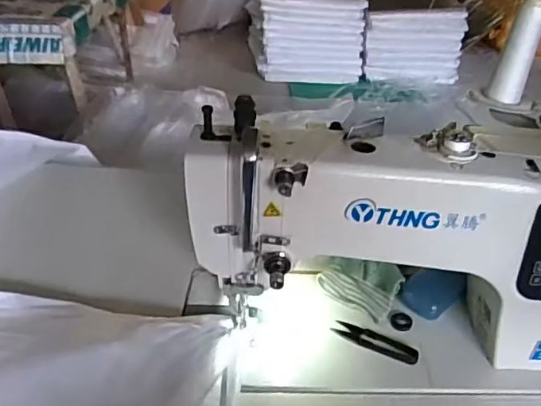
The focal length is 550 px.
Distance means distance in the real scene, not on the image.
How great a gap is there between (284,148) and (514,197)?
0.20m

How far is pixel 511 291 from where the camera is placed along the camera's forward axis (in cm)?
49.4

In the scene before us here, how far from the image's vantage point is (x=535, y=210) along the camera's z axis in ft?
1.49

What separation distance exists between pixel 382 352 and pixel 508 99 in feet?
1.83

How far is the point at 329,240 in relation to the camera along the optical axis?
49.5cm

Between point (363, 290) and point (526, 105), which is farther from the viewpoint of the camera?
point (526, 105)

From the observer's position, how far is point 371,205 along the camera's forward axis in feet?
1.55

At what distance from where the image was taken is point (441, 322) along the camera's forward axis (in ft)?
2.02

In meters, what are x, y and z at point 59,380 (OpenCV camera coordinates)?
(-0.190, 0.164, 0.524)

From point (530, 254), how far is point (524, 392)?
170mm

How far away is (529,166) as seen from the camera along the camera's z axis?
474mm

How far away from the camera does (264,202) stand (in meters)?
0.48

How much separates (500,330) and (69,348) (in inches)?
16.76

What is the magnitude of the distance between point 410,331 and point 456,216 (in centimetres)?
19.7

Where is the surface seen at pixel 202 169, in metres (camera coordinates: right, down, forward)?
(-0.054, -0.027, 0.469)

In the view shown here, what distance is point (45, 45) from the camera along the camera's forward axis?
2.12 m

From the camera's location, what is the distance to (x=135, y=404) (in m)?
0.52

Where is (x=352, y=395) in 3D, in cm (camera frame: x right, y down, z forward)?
(8.4, 19.4, 54.2)

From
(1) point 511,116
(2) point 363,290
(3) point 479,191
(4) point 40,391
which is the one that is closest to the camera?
(3) point 479,191

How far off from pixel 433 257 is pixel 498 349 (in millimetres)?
153

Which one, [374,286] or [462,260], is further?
[374,286]

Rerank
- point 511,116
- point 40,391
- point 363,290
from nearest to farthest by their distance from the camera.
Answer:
point 40,391 → point 363,290 → point 511,116

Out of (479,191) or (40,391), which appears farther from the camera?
(40,391)
